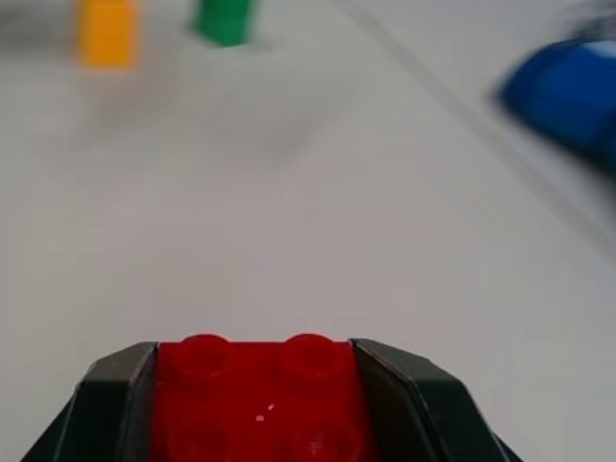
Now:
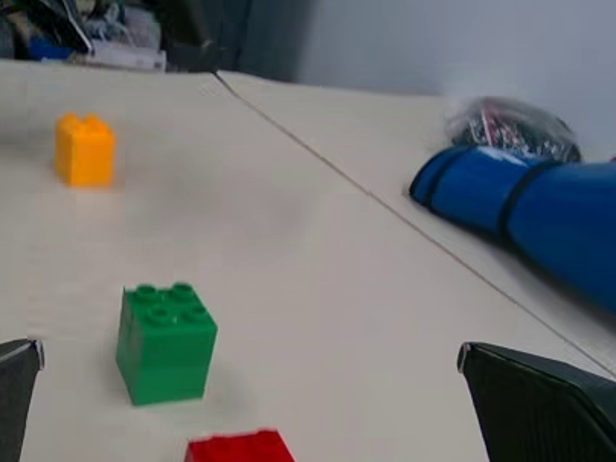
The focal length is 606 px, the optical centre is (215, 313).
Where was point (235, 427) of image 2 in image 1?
hidden
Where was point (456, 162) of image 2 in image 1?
[562, 58]
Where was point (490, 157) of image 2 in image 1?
[605, 54]
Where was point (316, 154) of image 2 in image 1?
[393, 44]
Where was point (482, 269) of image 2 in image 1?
[569, 195]
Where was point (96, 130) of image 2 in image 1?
out of view
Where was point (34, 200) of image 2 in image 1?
[40, 79]
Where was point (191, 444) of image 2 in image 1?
hidden
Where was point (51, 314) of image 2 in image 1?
[18, 210]
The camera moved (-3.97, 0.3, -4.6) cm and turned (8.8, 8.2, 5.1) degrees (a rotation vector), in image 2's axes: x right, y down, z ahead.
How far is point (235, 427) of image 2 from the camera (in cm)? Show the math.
In image 1: hidden, so can't triangulate
Depth ≈ 24.0 cm
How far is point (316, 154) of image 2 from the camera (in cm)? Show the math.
In image 1: (393, 44)
Lens distortion: small
With the camera's turn undone = (393, 44) rotated by (-8.8, -8.2, -5.1) degrees = (277, 145)
Disparity in x = 277 - 316 = -39 px
Pixels from centre = 277 - 215 = 62 px
Depth = (focal length * move right - pixels from centre * move ahead) / disparity = (606 * (-3.97) - 62 * (-4.6)) / (-39) = (-2405.82 - (-285.2)) / (-39) = -2120.62 / (-39) = 54.4 cm
